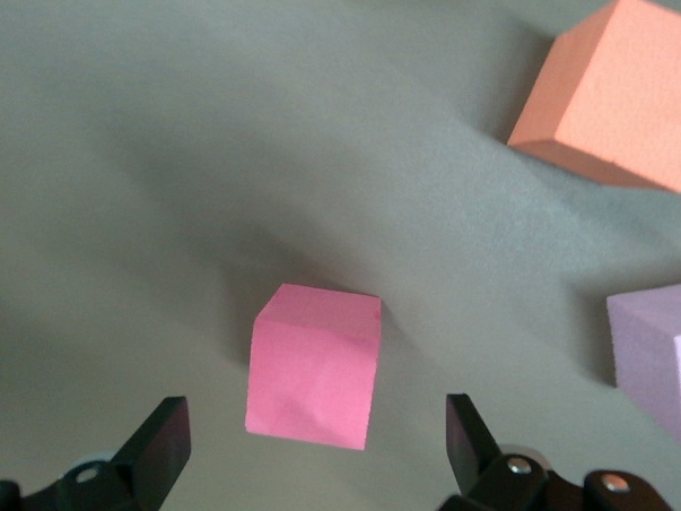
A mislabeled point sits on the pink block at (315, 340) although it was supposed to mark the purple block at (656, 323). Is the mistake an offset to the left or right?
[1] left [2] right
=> [1] left
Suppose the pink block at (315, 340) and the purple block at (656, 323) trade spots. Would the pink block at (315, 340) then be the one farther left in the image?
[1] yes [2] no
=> [2] no
